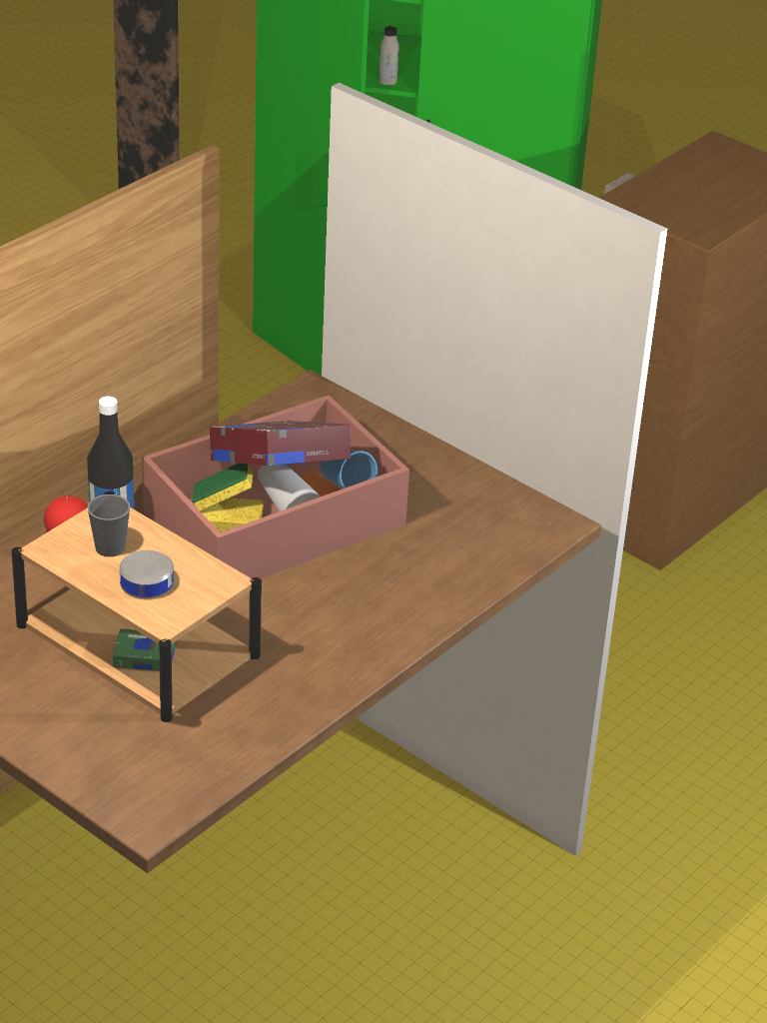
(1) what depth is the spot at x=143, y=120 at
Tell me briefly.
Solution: Around 6.14 m.
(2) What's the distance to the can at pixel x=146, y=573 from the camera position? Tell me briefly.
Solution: Close to 3.56 m.
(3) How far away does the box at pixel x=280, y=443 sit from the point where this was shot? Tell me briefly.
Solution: Maybe 3.81 m.
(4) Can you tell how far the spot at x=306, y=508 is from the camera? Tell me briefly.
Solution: About 3.84 m.
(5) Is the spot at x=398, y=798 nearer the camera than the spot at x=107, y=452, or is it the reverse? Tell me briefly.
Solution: Looks like the spot at x=107, y=452.
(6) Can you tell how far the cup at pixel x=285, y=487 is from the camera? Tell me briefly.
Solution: Somewhere near 3.91 m.
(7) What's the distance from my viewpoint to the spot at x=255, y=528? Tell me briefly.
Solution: Close to 3.79 m.
